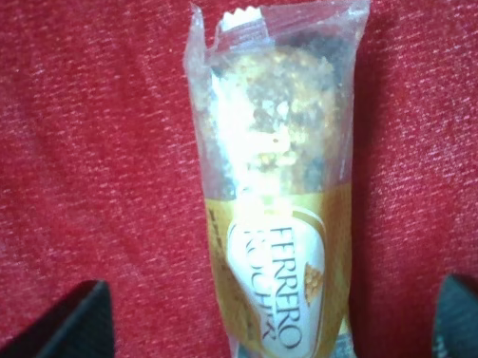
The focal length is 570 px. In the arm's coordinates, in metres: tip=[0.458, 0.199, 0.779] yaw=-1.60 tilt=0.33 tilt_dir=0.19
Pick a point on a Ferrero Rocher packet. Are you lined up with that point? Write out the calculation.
Ferrero Rocher packet: pixel (277, 213)
Spot straight below the gripper: (272, 300)
Gap right in the image ≈ 0.001 m
Gap up in the image ≈ 0.021 m
Image right, in the arm's axes = (cos(yaw), sin(yaw)) = (cos(-1.60), sin(-1.60)) = (-0.029, -1.000)
Image up, in the arm's axes = (-sin(yaw), cos(yaw)) = (1.000, -0.029)
Move = gap right · image right + gap up · image up = 0.001 · (-0.029, -1.000) + 0.021 · (1.000, -0.029) = (0.021, -0.002) m
Target = tip + move = (0.458, 0.199) + (0.021, -0.002) = (0.479, 0.197) m
Distance to move = √(0.021² + (-0.002)²) = 0.021 m
Lined up (within 0.02 m)? 0.021 ≥ 0.02, so no
